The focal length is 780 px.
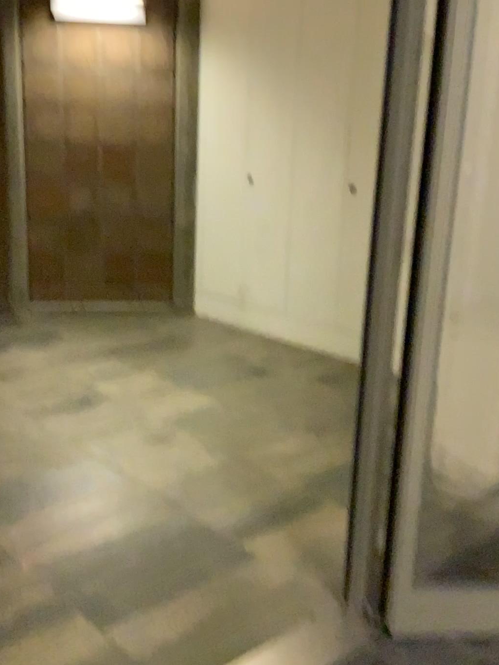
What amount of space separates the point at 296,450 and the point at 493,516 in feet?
3.01

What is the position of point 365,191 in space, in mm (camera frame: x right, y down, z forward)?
(654, -792, 4382)

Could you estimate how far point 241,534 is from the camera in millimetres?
2626

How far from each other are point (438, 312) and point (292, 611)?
951 mm

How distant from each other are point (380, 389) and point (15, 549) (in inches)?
50.4

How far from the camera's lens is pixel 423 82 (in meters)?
1.86

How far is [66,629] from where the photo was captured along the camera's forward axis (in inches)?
82.0

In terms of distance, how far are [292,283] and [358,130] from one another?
1.08 meters

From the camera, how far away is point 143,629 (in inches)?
83.0

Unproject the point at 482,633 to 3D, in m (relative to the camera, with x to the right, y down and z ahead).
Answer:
(0.64, 0.83, 2.18)

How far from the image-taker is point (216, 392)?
13.1 feet

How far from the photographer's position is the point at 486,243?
9.24ft

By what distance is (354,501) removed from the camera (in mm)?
2196

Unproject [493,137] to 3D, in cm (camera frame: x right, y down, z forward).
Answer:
(81, -65, 259)

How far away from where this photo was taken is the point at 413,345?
1.98m

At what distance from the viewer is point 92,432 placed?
3.41 m

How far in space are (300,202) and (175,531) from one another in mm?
2696
